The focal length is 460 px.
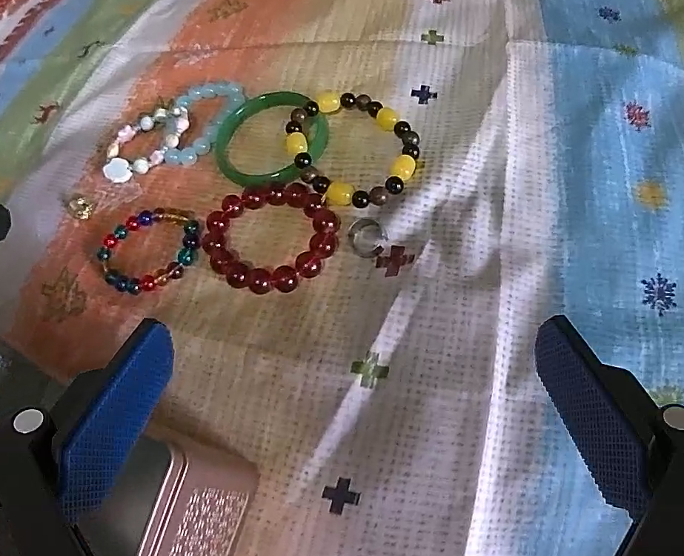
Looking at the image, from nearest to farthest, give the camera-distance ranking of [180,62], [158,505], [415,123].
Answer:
[158,505] → [415,123] → [180,62]

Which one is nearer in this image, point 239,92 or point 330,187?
point 330,187

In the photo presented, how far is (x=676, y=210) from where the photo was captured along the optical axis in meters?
0.200

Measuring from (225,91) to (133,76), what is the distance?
0.104 meters

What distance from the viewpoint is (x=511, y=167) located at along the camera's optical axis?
229 mm

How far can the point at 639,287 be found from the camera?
19.0 centimetres

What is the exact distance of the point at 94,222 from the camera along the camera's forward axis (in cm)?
26.6

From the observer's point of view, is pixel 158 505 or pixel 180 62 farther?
pixel 180 62

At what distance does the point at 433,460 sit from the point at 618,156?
0.191m

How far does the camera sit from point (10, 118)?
34.3cm

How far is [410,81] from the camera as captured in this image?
268mm

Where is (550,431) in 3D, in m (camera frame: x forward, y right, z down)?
(0.172, 0.086, 0.068)

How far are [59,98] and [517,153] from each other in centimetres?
38.2

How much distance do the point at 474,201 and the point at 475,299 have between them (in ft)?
0.179

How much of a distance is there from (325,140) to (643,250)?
0.621ft

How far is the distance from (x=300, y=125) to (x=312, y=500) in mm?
199

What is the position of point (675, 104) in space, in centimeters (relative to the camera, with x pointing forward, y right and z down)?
(22.4, 22.0, -10.4)

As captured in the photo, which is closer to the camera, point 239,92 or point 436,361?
point 436,361

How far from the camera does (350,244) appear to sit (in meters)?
0.229

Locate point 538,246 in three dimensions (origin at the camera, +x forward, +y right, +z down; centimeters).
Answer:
(20.9, 9.6, -1.3)

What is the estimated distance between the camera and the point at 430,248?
21.9 centimetres

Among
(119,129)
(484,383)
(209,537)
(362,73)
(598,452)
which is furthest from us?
(119,129)

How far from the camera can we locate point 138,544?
4.42 inches
